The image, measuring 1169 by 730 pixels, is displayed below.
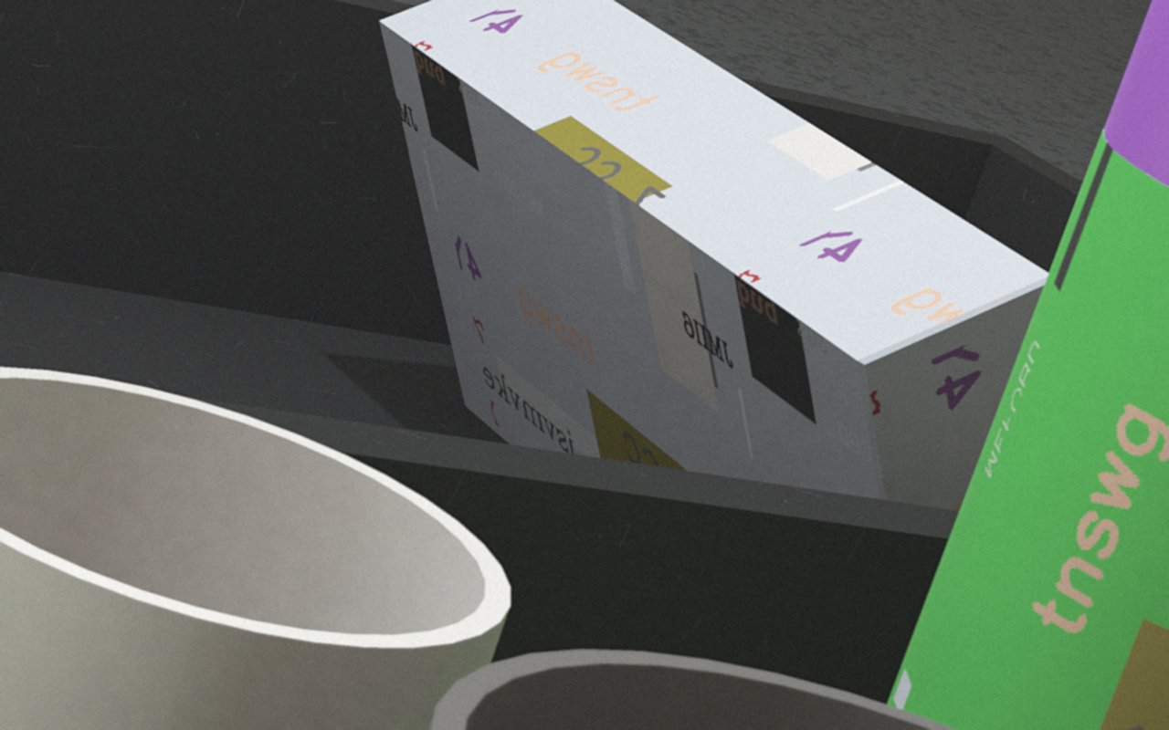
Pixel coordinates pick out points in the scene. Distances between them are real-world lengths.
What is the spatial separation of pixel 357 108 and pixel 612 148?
0.133m

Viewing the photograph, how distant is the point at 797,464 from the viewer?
2.121 feet

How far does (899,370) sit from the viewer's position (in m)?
0.611

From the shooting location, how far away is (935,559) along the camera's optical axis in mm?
547

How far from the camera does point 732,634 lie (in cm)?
53.4

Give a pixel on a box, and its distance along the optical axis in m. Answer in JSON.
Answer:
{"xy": [691, 262], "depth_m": 0.654}

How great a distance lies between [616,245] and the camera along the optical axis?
683mm

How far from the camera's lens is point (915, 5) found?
1663 mm

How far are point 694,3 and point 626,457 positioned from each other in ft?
2.475

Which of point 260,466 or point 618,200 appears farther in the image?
point 618,200

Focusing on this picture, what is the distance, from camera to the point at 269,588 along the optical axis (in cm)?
45.8

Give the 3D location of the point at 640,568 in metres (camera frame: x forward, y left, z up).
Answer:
(0.521, -0.008, -0.028)

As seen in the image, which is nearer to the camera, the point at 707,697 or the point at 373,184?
the point at 707,697

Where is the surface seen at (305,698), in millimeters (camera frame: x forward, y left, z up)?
(392, 29, -35)

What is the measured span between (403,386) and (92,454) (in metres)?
0.346

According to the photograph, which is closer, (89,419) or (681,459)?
(89,419)

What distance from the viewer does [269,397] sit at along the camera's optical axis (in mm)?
758

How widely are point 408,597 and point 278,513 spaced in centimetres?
2.2
